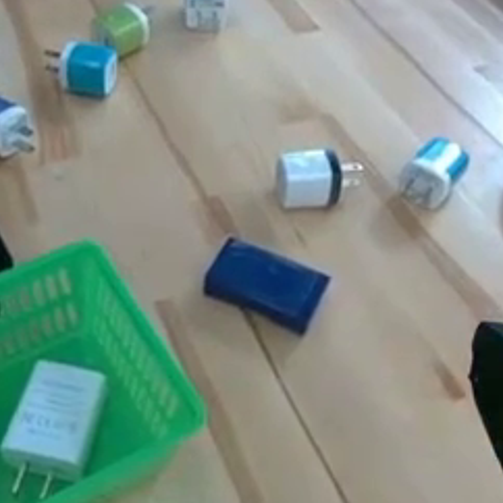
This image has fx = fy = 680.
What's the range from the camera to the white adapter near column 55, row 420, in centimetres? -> Roughly 30.4 cm
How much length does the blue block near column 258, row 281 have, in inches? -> Roughly 2.4 in
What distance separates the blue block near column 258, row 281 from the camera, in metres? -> Roughly 0.369 m
